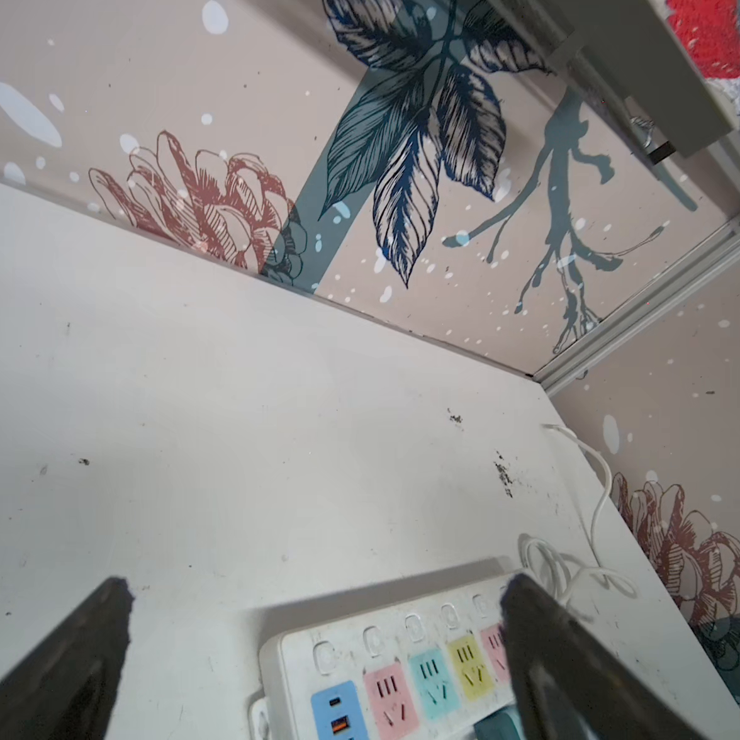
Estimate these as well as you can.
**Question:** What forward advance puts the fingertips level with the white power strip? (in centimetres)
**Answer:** 10.0 centimeters

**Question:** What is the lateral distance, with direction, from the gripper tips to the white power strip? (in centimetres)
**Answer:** 5.2 centimeters right

